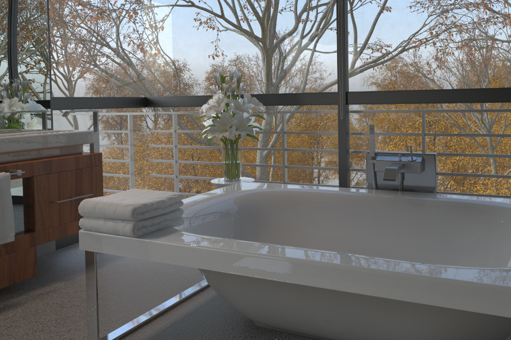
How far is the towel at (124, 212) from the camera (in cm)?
211.1
